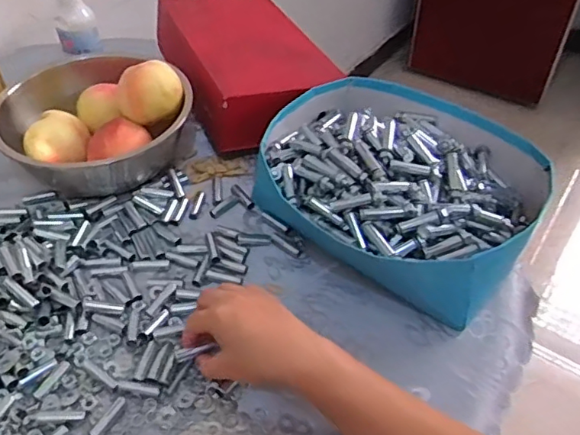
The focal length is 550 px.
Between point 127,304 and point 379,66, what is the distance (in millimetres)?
1884

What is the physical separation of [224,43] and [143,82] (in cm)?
14.4

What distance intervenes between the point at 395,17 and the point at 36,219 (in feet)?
5.996

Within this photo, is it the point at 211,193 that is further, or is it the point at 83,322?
the point at 211,193

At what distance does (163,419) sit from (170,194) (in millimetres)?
278

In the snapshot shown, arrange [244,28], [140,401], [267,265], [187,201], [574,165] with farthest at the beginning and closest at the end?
[574,165], [244,28], [187,201], [267,265], [140,401]

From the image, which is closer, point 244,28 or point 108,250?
point 108,250

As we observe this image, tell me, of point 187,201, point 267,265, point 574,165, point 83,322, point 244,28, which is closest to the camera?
point 83,322

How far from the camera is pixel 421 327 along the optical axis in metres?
0.552

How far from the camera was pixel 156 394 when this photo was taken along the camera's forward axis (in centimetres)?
49.1

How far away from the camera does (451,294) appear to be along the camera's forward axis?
1.687 feet

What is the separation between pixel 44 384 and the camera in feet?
1.620

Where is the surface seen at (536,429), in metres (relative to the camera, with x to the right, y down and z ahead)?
(0.550, 0.471, 1.249)

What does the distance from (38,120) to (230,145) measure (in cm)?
23.3

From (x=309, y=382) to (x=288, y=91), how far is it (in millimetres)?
371

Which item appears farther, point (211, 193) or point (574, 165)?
point (574, 165)

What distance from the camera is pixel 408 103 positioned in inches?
26.94

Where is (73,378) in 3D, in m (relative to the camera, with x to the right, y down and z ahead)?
(-0.198, 0.147, 0.500)

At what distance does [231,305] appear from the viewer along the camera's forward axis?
0.468m

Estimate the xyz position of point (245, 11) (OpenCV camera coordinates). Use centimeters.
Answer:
(-6.8, -31.3, 82.0)

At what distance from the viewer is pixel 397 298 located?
566mm

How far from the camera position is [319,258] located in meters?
0.609

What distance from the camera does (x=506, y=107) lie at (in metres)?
2.389
